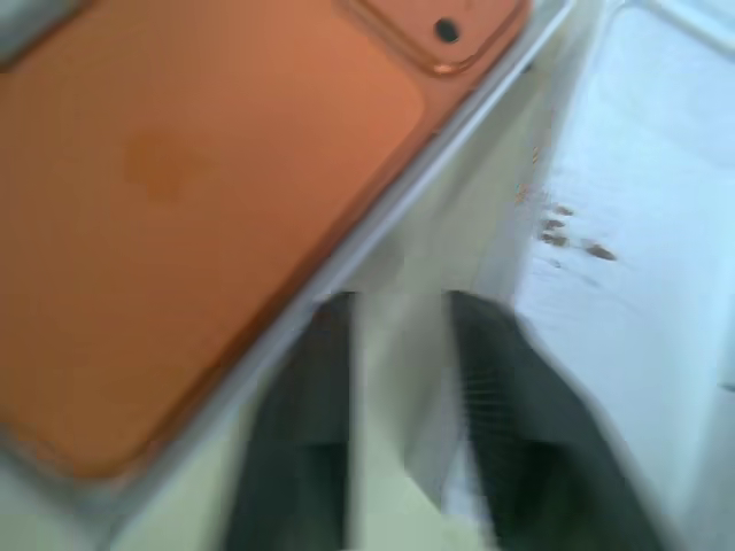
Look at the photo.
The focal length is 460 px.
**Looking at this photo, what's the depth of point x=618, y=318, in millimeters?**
113 millimeters

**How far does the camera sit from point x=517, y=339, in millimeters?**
79 millimeters

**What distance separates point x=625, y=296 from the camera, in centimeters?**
11.5 centimeters

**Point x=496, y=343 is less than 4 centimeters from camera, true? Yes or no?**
no

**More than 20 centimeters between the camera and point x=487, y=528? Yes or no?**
no

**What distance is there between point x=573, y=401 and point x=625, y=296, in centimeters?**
6.0 centimeters

